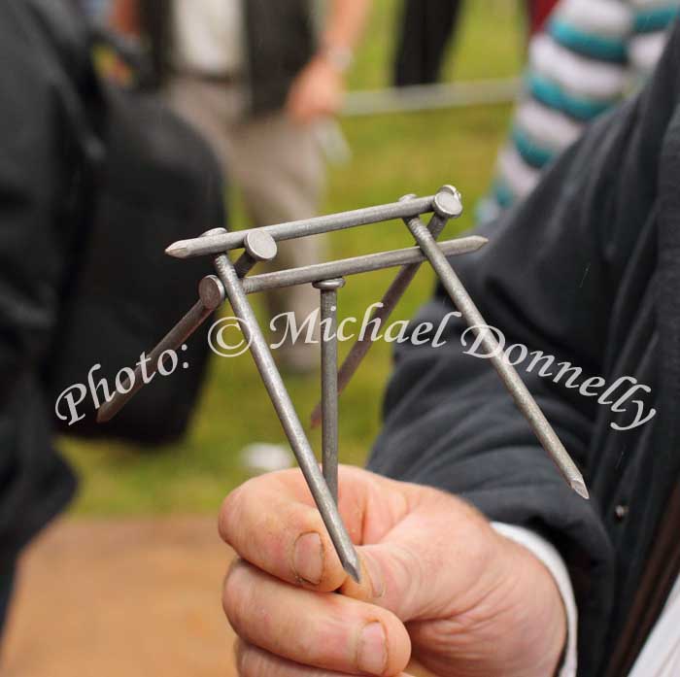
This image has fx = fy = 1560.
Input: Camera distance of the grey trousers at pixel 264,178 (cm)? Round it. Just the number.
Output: 460
